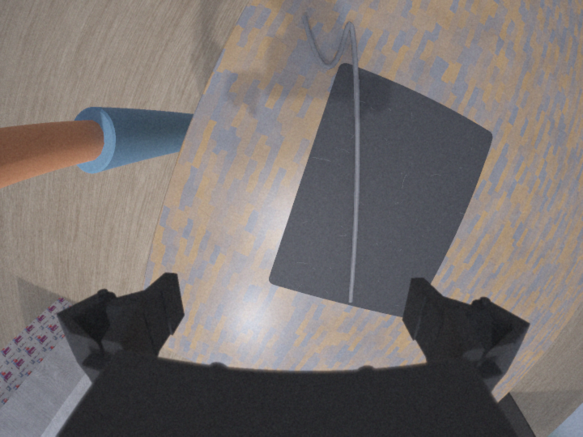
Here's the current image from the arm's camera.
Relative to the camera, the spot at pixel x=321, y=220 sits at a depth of 340 millimeters.
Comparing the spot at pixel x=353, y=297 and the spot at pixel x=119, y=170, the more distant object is the spot at pixel x=119, y=170.
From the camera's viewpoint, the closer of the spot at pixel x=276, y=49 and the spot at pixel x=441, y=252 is the spot at pixel x=276, y=49.
